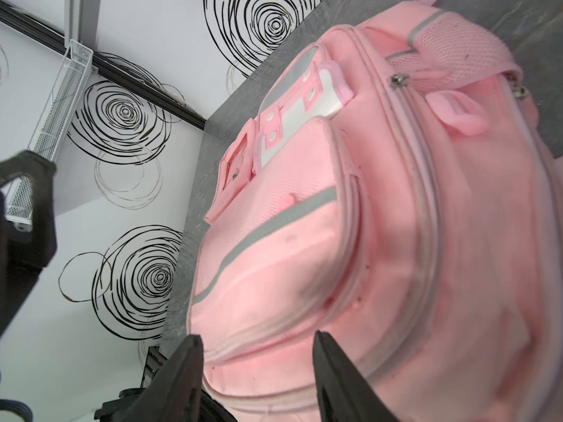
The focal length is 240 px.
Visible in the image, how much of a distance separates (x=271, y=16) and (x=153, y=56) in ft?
1.243

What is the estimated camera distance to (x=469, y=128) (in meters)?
0.159

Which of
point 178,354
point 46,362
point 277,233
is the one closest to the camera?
point 178,354

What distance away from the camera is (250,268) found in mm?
151

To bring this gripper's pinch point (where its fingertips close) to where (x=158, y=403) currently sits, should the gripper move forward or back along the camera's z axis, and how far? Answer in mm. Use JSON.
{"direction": "back", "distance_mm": 37}

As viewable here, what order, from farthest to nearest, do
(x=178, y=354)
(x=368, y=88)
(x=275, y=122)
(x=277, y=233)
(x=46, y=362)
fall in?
(x=46, y=362) → (x=275, y=122) → (x=368, y=88) → (x=277, y=233) → (x=178, y=354)

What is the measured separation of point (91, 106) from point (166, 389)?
86.0cm

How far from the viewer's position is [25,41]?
555 mm

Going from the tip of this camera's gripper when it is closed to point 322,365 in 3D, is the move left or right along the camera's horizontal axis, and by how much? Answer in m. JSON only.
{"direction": "right", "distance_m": 0.025}

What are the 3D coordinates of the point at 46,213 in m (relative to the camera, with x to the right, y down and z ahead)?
(-0.152, 0.002, 0.136)

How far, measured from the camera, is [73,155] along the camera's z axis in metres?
0.593

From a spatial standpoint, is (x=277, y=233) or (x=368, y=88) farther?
(x=368, y=88)

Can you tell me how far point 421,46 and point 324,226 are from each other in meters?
0.182

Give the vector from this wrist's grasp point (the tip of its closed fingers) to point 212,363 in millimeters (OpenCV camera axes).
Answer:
(-37, 50, 67)

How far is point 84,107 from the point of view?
0.627 meters

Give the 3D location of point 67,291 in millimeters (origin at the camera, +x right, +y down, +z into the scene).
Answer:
(-544, 192, 539)

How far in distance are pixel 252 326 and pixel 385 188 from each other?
0.108 meters

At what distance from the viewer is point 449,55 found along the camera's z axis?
7.70 inches

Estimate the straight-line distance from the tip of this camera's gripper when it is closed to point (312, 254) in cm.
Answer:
5.2

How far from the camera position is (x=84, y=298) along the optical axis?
22.12 inches

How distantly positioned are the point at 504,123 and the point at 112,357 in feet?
2.756

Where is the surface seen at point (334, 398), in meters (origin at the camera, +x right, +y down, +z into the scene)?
(0.016, 0.053, 0.074)

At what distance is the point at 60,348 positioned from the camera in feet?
1.693

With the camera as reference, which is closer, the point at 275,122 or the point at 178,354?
the point at 178,354

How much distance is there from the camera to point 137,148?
28.12 inches

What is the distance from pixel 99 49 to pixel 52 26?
4.31 inches

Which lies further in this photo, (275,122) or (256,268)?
(275,122)
